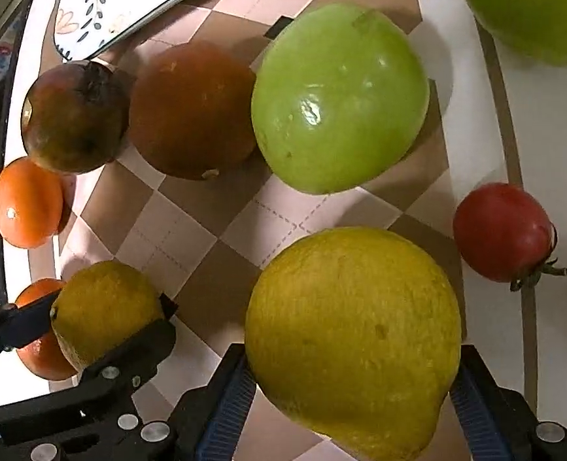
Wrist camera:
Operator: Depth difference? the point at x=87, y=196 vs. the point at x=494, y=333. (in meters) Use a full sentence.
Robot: Taking the point at x=494, y=333 as the reference, the point at x=87, y=196 is farther away by 0.111 meters.
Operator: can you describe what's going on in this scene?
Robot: a camera looks down at a bunch of round fruits or veggies in yellow, green, red, orange and brown, spread over a patterned surface. a big yellow one sits at the front near dark gripper parts, and a small red one with a stem is off to the right.
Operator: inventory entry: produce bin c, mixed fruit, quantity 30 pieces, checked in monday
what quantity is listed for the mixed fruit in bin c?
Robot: 30 pieces
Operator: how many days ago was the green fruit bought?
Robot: the photo can't show when the green fruit was bought.
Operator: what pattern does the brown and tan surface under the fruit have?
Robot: checkered
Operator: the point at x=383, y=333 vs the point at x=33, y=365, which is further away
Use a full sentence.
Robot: Between the point at x=383, y=333 and the point at x=33, y=365, the more distant from the lens is the point at x=33, y=365.
